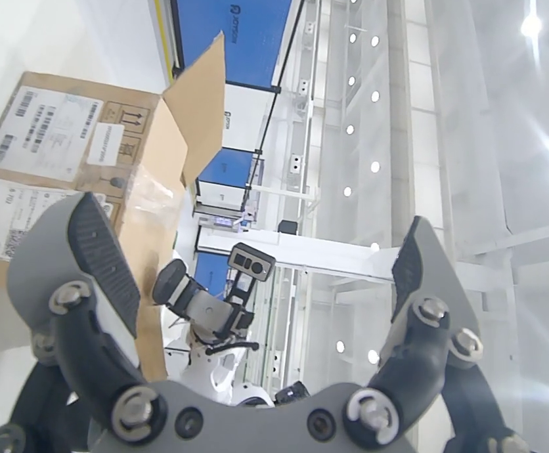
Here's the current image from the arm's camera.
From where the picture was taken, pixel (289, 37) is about 2.610 m away.
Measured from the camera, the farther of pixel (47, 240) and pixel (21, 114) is pixel (21, 114).
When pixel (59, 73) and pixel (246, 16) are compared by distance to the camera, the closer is pixel (59, 73).
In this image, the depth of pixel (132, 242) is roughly 0.330 m.
